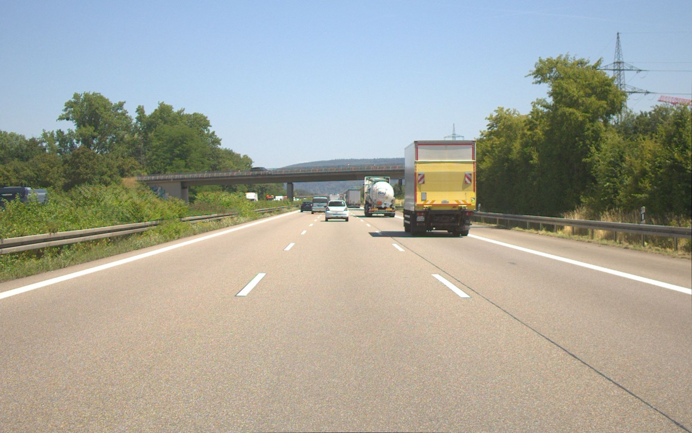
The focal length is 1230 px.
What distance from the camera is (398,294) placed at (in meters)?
19.4

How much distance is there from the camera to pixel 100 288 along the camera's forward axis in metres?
20.4

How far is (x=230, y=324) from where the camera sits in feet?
48.8

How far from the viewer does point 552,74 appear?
70.2 meters

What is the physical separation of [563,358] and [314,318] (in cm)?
452

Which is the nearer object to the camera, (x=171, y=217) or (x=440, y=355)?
(x=440, y=355)

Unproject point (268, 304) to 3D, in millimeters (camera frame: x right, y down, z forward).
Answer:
(-1075, 1304, 17610)

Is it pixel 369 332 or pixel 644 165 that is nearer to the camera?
pixel 369 332

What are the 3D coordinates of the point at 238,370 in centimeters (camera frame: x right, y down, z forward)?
(-92, 138, 1086)

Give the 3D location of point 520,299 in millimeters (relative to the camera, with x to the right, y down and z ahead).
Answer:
(2695, 1318, 18790)

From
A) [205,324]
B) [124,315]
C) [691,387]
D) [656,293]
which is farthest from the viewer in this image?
[656,293]

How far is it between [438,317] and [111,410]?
747cm

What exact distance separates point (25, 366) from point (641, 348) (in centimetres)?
613

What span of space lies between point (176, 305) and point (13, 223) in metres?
8.78

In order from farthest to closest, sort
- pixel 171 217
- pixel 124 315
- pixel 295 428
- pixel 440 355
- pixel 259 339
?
pixel 171 217 → pixel 124 315 → pixel 259 339 → pixel 440 355 → pixel 295 428

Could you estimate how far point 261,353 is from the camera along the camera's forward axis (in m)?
12.1

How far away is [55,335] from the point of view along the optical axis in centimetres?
1359

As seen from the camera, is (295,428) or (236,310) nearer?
(295,428)

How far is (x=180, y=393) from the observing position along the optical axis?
31.7 feet

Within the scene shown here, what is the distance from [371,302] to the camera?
18.2 m

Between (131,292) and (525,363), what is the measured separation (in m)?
9.66

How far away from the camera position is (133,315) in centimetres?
1593

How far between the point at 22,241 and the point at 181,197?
2727 centimetres
